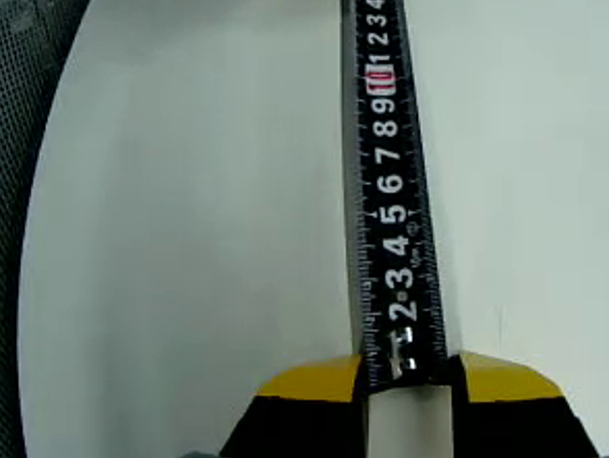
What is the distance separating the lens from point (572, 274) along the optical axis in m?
0.13

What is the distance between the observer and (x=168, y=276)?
0.16 meters

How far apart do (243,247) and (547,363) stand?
108 mm

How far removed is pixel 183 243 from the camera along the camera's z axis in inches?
6.23

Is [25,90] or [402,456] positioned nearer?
[402,456]

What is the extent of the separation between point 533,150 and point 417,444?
0.357 ft

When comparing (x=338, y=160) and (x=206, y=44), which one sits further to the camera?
(x=206, y=44)

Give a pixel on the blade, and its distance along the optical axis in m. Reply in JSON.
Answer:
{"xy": [384, 162], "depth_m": 0.137}

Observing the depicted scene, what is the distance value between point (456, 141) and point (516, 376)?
8.8cm

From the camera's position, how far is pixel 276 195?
0.15 meters

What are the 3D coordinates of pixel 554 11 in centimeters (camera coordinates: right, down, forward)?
(10.7, -9.4, 15.1)

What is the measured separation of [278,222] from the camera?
15.2 cm

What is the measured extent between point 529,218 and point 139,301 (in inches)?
5.59

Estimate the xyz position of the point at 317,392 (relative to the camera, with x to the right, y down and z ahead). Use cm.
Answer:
(0.2, 3.6, 9.2)

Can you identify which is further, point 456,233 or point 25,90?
point 25,90

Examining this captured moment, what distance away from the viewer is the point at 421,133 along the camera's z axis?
0.14 meters

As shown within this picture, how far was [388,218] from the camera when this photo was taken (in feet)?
0.43

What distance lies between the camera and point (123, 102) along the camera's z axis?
7.22 inches
